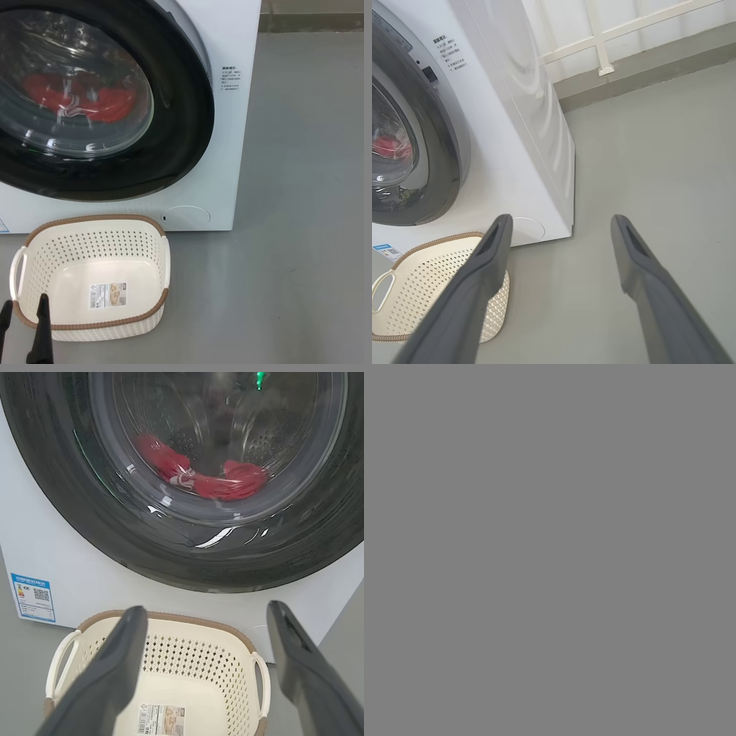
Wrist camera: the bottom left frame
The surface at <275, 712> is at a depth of 545 mm.
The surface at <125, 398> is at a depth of 427 mm.
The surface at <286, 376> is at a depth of 378 mm.
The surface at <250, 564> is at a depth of 421 mm.
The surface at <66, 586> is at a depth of 549 mm.
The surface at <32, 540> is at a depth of 500 mm.
